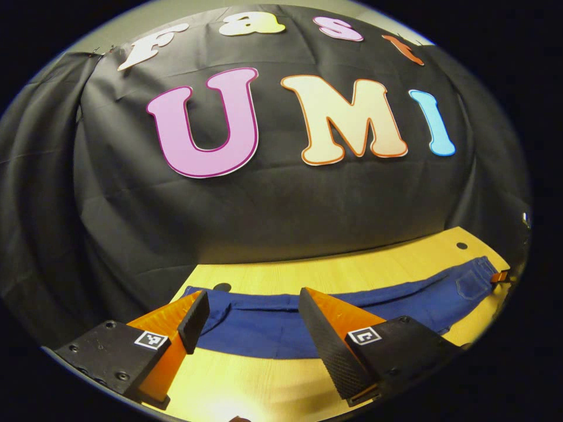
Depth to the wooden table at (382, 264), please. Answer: The camera is 0.506 m from the wooden table at (382, 264).
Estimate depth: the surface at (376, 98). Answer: Somewhere near 0.392 m.
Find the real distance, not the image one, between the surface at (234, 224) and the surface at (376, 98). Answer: roughly 0.594 m
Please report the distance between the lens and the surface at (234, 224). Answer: I'd say 0.517 m.
